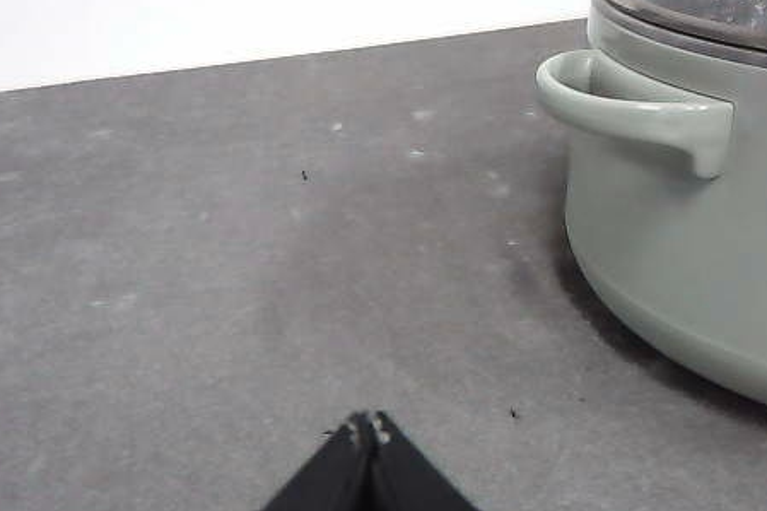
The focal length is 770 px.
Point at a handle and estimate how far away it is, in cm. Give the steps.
Location: (607, 113)
Opposite edges: (538, 69), (728, 146)
Size in pixels = √((728 - 538)² + (146 - 69)²) = 205 px
True size ≈ 6.7 cm
Depth = focal length × true size / size in pixels = 770 × 6.7 / 205 = 25.2 cm
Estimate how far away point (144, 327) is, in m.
0.384
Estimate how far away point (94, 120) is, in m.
0.657
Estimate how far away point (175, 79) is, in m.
0.733
